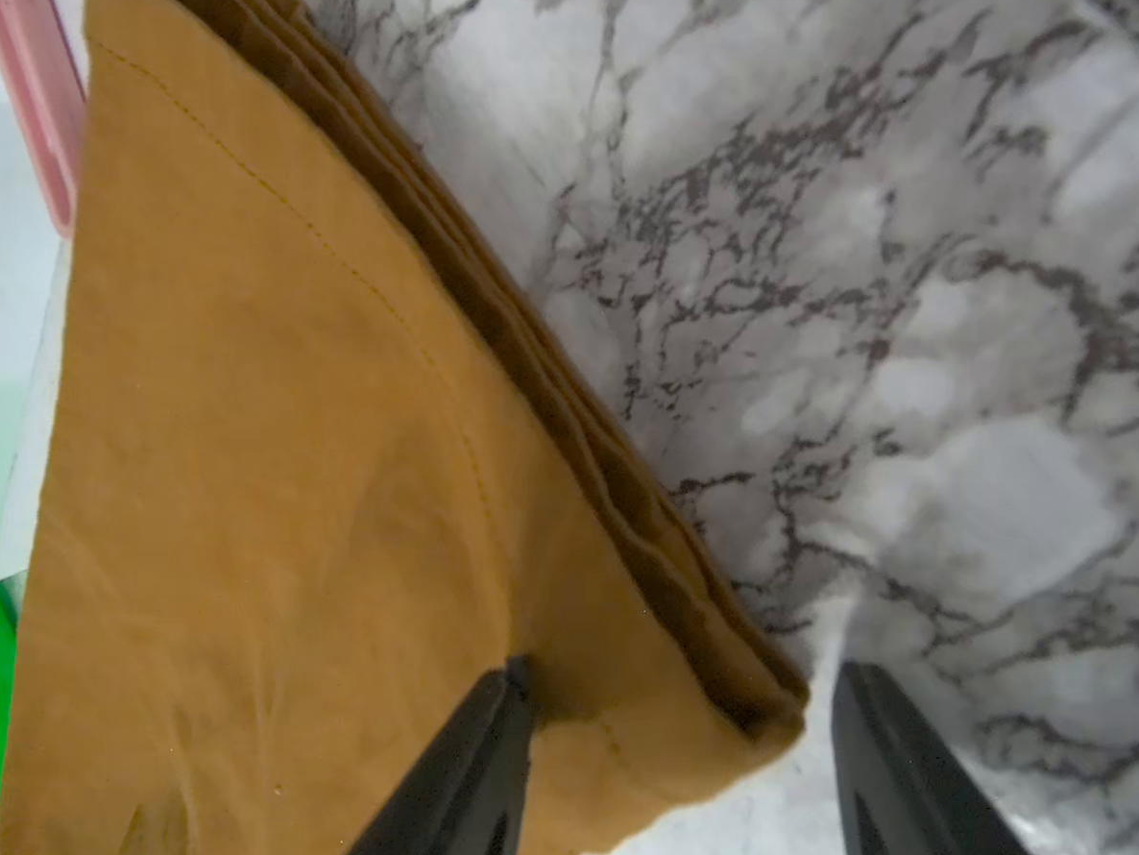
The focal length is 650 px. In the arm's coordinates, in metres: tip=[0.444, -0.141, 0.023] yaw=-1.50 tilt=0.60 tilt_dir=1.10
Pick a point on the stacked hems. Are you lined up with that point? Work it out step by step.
Stacked hems: pixel (735, 672)
Going straight down, the gripper lands at: (733, 667)
Error right in the picture: about 0.005 m
Error up in the picture: about 0.008 m
Picture right, in the arm's axes = (cos(yaw), sin(yaw)) = (cos(-1.50), sin(-1.50)) = (0.071, -0.997)
Picture up, in the arm's axes = (-sin(yaw), cos(yaw)) = (0.997, 0.071)
Move = error right * picture right + error up * picture up = 0.005 * (0.071, -0.997) + 0.008 * (0.997, 0.071) = (0.008, -0.004) m
Target = tip + move = (0.444, -0.141) + (0.008, -0.004) = (0.452, -0.145) m
Distance to move = sqrt(0.008^2 + (-0.004)^2) = 0.009 m
Lined up (within 0.02 m)? 0.009 < 0.02, so yes
